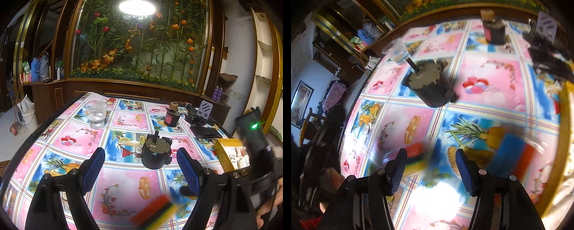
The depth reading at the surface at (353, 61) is 2295mm.
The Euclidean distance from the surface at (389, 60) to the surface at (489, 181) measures 466mm.
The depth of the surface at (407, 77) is 170mm.
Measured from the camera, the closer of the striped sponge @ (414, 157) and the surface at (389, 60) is the striped sponge @ (414, 157).
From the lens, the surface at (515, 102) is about 133mm away.
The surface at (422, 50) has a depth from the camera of 305mm.
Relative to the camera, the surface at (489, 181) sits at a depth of 61mm.
